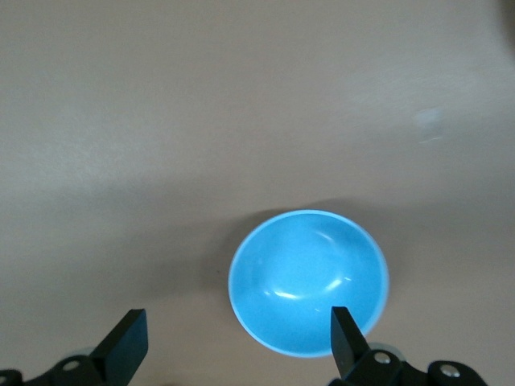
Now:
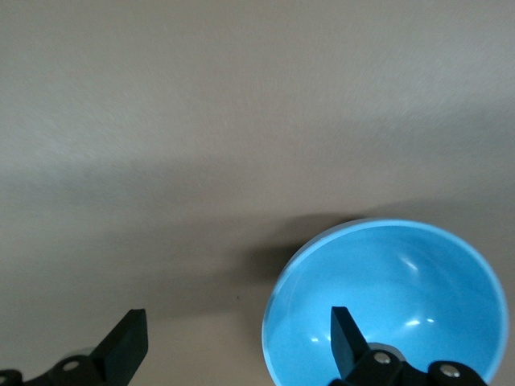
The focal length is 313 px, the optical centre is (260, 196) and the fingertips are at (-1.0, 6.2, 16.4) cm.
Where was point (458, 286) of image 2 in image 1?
[359, 253]
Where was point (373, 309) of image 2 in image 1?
[309, 272]
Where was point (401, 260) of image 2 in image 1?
[322, 236]
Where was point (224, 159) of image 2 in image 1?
[204, 174]
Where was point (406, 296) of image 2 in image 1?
[330, 262]
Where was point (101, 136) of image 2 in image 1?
[120, 161]
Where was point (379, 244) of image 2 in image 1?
[306, 226]
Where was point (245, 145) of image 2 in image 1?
[217, 164]
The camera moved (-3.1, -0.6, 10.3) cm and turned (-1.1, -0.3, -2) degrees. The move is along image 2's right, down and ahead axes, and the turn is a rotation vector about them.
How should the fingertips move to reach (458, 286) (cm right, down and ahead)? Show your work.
Match in image 1: (359, 253)
Lens distortion: small
With the camera's turn undone = (359, 253) rotated by (1.1, 0.3, 2) degrees = (359, 250)
Shift in x = 359 − 458 = -99 px
Pixels from centre = 359 − 260 = 99 px
Depth = (focal length × move right − pixels from centre × move ahead) / shift = (313 × (-3.1) − 99 × 10.3) / (-99) = (-970.3 − 1019.7) / (-99) = -1990 / (-99) = 20.1 cm
Right of the camera ≈ 12.9 cm
Down from the camera ≈ 5.9 cm
From the fingertips = (right, down, depth) − fingertips = (12.9, 5.9, 20.1) − (-1.0, 6.2, 16.4) = (13.9, -0.3, 3.7) cm
Between the fingers? no
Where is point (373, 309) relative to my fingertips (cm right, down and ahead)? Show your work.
Match in image 1: (309, 272)
Lens distortion: small
With the camera's turn undone = (309, 272) rotated by (1.1, 0.3, 2) degrees = (308, 267)
Shift in x = 308 − 373 = -65 px
Pixels from centre = 308 − 260 = 48 px
Depth = (focal length × move right − pixels from centre × move ahead) / shift = (313 × (-3.1) − 48 × 10.3) / (-65) = (-970.3 − 494.4) / (-65) = -1464.7 / (-65) = 22.5 cm
Right of the camera ≈ 8.3 cm
Down from the camera ≈ 8.2 cm
From the fingertips = (right, down, depth) − fingertips = (8.3, 8.2, 22.5) − (-1.0, 6.2, 16.4) = (9.3, 2.0, 6.1) cm
Between the fingers? no
